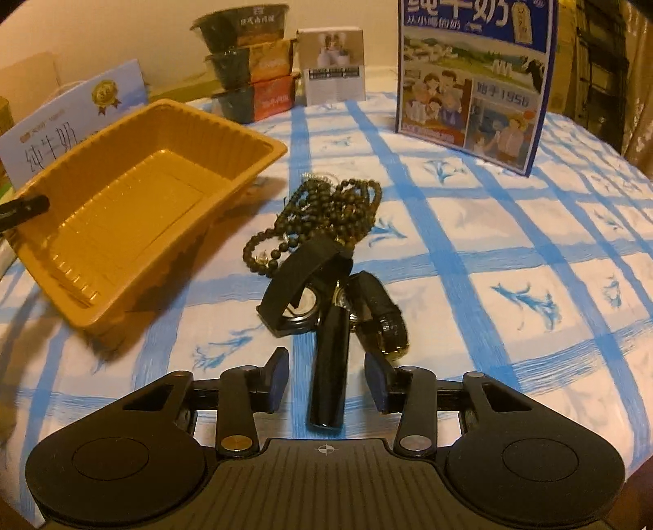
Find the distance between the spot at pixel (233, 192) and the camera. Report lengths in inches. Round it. roughly 10 in
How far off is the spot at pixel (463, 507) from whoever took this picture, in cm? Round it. roughly 4 cm
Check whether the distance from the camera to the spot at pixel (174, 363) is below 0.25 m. yes
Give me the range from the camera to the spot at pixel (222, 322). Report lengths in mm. roughly 209 mm
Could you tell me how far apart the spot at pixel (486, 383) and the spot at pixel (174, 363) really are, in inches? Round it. roughly 7 in
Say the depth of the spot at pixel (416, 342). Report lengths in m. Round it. roughly 0.19 m
